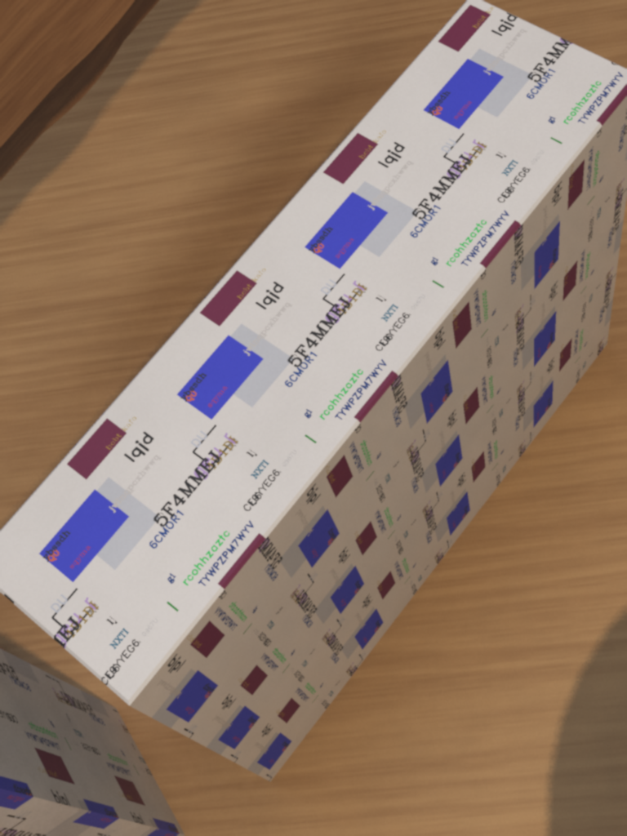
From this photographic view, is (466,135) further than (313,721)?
No

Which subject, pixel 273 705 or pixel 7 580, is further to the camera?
pixel 273 705

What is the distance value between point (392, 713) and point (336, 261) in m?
0.187

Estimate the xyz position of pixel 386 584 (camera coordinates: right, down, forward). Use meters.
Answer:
(0.025, 0.057, 0.392)

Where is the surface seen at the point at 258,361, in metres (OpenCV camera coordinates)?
(-0.014, -0.015, 0.298)

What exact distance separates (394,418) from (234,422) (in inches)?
1.73

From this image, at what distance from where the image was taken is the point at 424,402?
0.318m

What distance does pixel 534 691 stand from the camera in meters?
0.411

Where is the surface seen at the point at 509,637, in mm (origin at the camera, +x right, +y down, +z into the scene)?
(72, 80, 420)

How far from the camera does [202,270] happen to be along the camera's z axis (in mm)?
507

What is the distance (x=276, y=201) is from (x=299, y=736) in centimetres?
23.6

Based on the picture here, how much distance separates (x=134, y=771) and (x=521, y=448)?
0.607 feet

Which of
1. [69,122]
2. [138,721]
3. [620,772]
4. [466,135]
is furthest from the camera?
[69,122]

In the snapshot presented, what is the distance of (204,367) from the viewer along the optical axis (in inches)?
11.81

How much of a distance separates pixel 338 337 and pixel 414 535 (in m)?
0.111

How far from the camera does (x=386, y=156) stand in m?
0.317

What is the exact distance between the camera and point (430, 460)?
35.3 cm

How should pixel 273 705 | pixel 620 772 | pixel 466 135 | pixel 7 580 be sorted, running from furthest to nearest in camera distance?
1. pixel 620 772
2. pixel 273 705
3. pixel 466 135
4. pixel 7 580

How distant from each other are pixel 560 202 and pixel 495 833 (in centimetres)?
21.7

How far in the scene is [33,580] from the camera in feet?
0.933

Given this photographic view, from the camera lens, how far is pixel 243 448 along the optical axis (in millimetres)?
289

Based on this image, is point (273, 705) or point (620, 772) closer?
point (273, 705)

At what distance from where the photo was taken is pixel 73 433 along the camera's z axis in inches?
19.11
